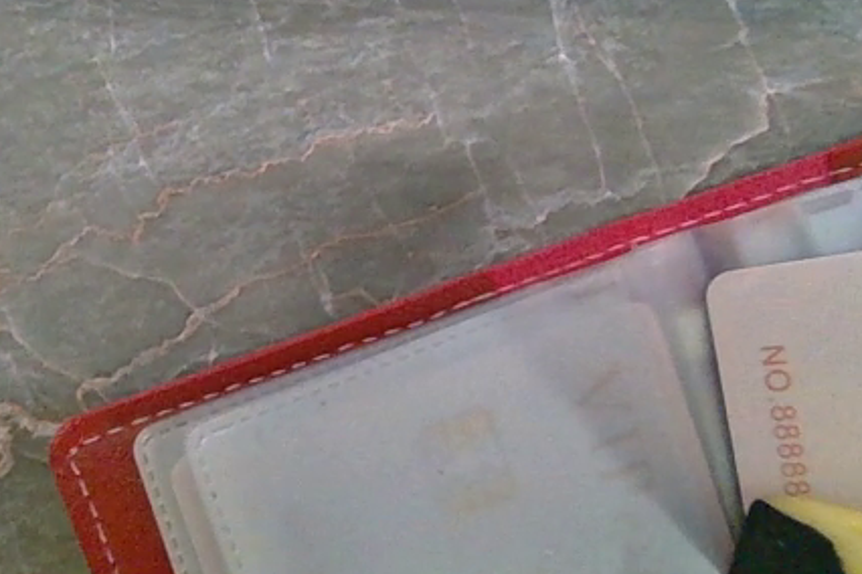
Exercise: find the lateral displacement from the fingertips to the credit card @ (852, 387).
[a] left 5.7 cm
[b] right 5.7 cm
[b] right 5.7 cm
